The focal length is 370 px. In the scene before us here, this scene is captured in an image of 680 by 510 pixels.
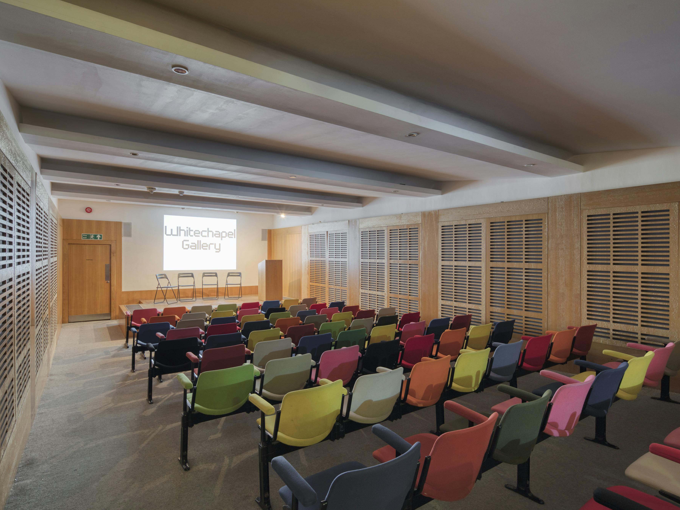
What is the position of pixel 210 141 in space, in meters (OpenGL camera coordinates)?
(-1.72, 1.51, -4.95)

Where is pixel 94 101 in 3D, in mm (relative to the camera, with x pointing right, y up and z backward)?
(-2362, 1477, -3575)

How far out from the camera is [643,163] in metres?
5.09

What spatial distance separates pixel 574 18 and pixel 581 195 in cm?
428

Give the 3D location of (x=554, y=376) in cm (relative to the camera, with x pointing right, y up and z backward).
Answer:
(185, -106, -326)

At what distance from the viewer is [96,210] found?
36.5 feet

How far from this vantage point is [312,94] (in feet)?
9.30

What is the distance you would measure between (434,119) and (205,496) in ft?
12.4

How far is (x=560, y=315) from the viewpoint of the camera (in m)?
6.02

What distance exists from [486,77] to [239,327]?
5012 mm

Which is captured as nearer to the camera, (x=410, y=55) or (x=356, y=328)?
(x=410, y=55)

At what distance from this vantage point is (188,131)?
14.9 ft

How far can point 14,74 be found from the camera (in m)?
2.94

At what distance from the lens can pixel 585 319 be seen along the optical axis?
5.71m

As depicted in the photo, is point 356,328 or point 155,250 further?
point 155,250

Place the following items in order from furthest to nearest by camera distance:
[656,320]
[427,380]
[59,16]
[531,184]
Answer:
[531,184] → [656,320] → [427,380] → [59,16]

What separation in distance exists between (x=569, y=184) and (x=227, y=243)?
11.1 meters

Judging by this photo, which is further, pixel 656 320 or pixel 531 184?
pixel 531 184

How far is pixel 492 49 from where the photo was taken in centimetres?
258

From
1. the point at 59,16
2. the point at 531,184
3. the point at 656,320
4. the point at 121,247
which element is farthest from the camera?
the point at 121,247

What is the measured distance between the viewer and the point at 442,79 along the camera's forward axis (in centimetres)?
313

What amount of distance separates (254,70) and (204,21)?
413 millimetres

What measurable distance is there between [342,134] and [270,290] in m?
7.83
